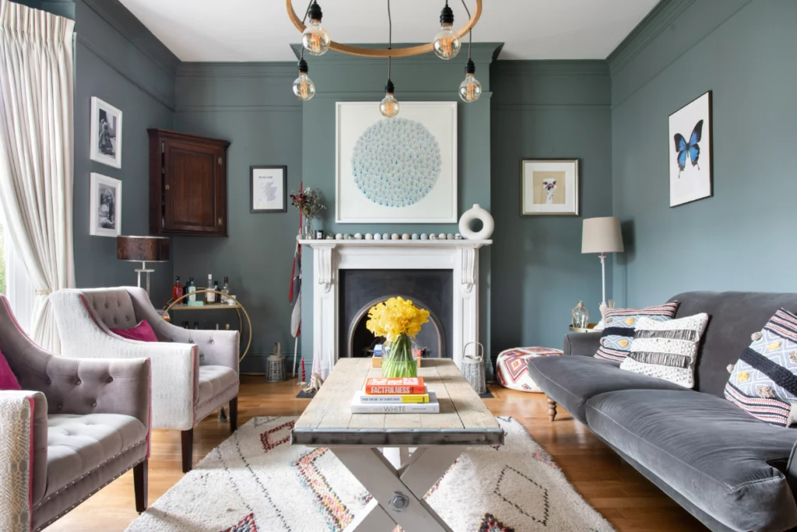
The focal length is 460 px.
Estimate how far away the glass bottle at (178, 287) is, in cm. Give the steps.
Endpoints: (179, 276), (177, 303)
Actual span ~ 24.8 cm
Span in pixels = sqrt((179 - 177)**2 + (303 - 276)**2) = 27 px
Depth = focal length * actual span / span in pixels = 460 * 24.8 / 27 = 422.5 cm
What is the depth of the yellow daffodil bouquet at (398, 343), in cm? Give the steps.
Endpoints: (397, 296), (397, 377)
Actual span ~ 35.1 cm
Span in pixels = 377 - 296 = 81 px
Depth = focal length * actual span / span in pixels = 460 * 35.1 / 81 = 199.3 cm
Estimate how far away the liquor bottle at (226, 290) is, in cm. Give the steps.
Endpoints: (224, 276), (226, 304)
Actual span ~ 26.5 cm
Span in pixels = sqrt((226 - 224)**2 + (304 - 276)**2) = 28 px
Depth = focal length * actual span / span in pixels = 460 * 26.5 / 28 = 435.4 cm
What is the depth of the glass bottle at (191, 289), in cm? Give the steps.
Endpoints: (191, 277), (191, 303)
Actual span ~ 24.4 cm
Span in pixels = 303 - 277 = 26 px
Depth = focal length * actual span / span in pixels = 460 * 24.4 / 26 = 431.7 cm
